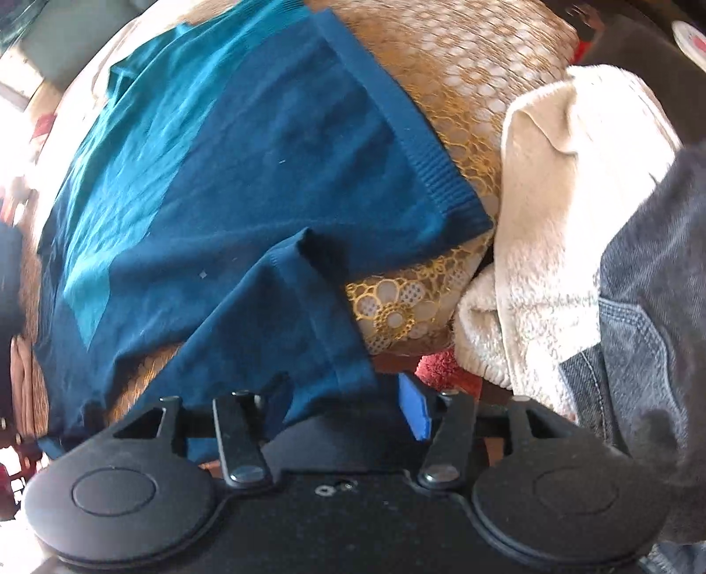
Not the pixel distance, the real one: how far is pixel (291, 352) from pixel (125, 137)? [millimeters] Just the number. 339
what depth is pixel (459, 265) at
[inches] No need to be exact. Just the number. 6
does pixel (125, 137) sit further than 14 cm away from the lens yes
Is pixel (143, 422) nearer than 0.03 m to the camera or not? no
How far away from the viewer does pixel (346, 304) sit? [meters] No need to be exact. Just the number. 0.16
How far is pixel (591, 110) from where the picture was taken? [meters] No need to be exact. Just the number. 0.13
